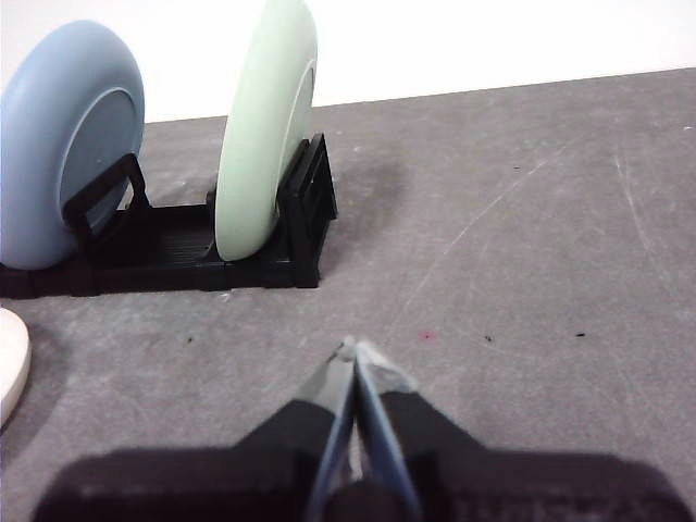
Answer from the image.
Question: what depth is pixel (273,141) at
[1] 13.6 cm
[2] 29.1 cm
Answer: 2

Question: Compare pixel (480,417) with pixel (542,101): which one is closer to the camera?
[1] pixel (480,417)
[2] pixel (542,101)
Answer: 1

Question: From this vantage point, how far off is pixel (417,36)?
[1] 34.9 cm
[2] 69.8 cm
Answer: 2

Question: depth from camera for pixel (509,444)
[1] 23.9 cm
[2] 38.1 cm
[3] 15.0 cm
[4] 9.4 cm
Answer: 1

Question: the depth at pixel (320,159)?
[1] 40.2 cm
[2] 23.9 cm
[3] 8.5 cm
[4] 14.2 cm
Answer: 1

